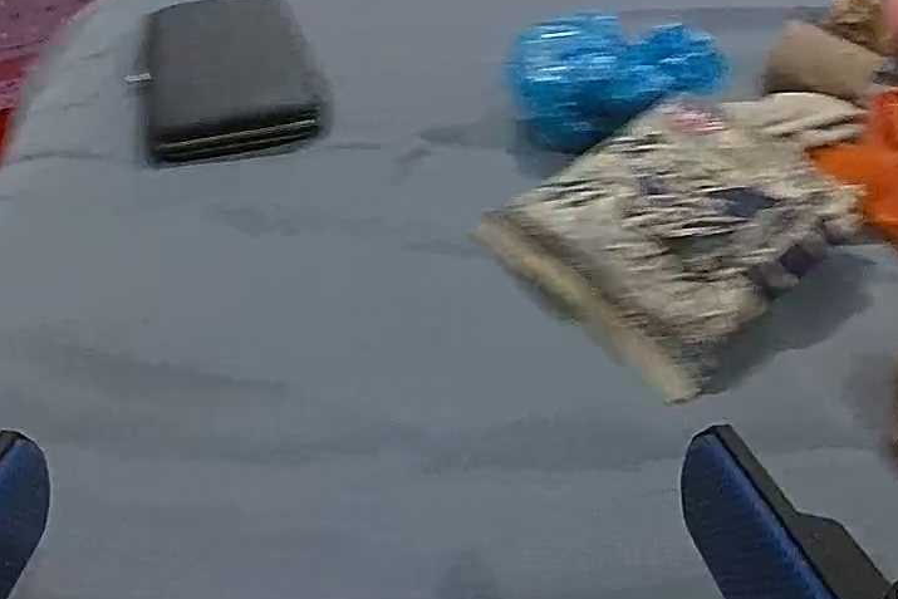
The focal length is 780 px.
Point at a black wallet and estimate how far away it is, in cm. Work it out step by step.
Pixel: (231, 77)
Endpoints: (145, 87), (313, 63)
Span in the image = √((313 − 145)² + (87 − 63)²) = 170 px
Real span ≈ 7.9 cm
Distance from the camera = focal length × real span / span in the image = 780 × 7.9 / 170 = 36.2 cm
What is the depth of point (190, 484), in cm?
18.5
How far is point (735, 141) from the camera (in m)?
0.266
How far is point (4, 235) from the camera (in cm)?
27.9
